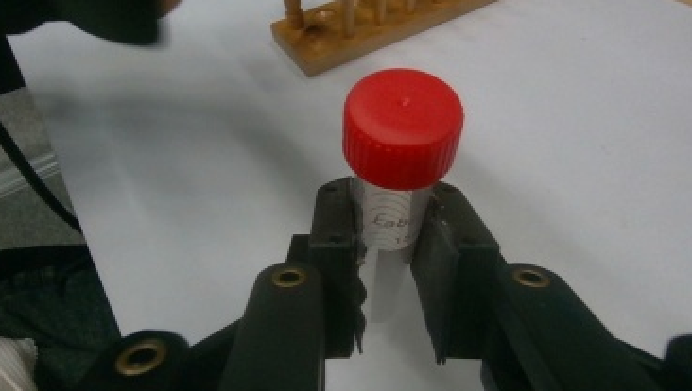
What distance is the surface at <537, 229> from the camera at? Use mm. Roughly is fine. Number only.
233
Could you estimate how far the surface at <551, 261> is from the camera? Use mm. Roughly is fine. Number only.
221
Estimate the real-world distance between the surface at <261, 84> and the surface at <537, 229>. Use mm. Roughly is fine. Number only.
226
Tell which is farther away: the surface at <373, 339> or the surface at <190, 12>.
surface at <190, 12>
